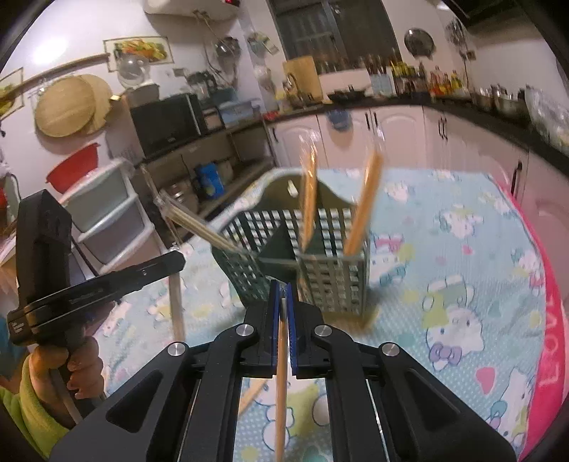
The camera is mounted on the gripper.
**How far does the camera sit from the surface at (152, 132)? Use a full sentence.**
From where the picture was taken, the surface at (152, 132) is about 0.786 metres away.

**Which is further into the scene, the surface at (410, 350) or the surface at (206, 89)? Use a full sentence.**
Of the surface at (410, 350) and the surface at (206, 89), the camera is farther from the surface at (206, 89).

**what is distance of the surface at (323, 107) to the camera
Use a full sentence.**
In camera coordinates, the surface at (323, 107) has a depth of 1.424 metres.

